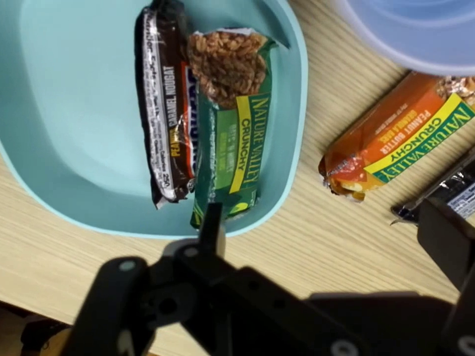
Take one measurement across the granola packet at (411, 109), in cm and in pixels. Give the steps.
Real span ≈ 4.3 cm
Edges: (394, 88), (439, 144)
Apparent span = √((439 - 394)² + (144 - 88)²) = 72 px
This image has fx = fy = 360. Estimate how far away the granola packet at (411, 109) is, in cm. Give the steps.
Depth = focal length · real span / apparent span = 360 · 4.3 / 72 = 21.5 cm
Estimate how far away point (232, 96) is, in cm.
19.6
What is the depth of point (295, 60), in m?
0.198
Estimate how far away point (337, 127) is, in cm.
24.4
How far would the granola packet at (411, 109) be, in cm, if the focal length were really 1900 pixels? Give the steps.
Depth = focal length · real span / apparent span = 1900 · 4.3 / 72 = 113.5 cm
